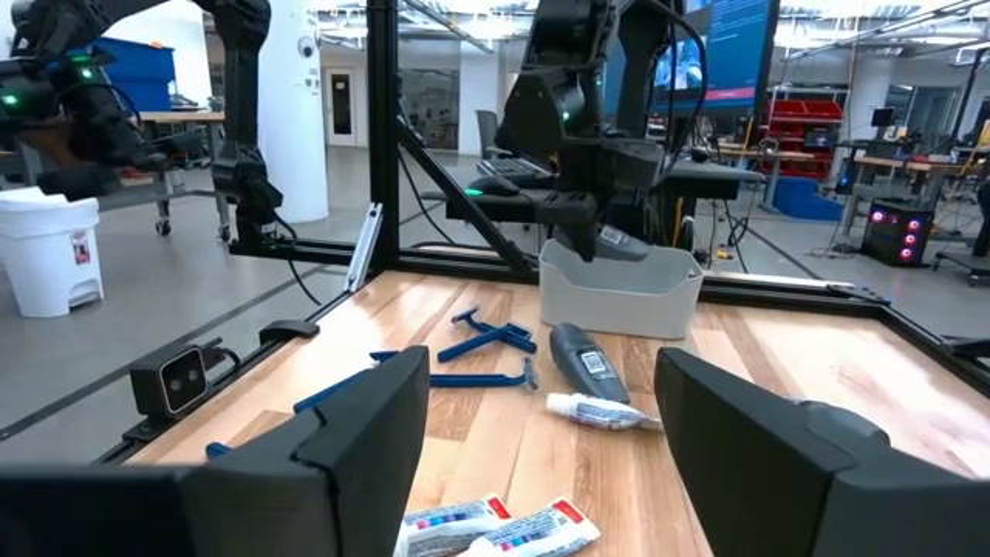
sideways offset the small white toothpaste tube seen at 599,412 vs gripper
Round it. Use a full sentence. Relative to the jaws, the side-to-side position of the small white toothpaste tube seen at 599,412 is 7 cm to the right.
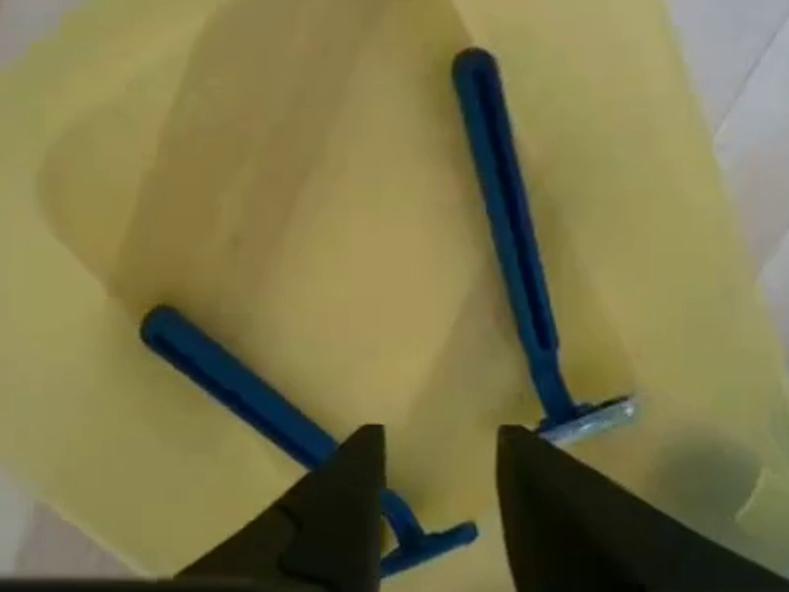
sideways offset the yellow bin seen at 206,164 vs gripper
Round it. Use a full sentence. Relative to the jaws, the side-to-side position of the yellow bin seen at 206,164 is 5 cm to the left.
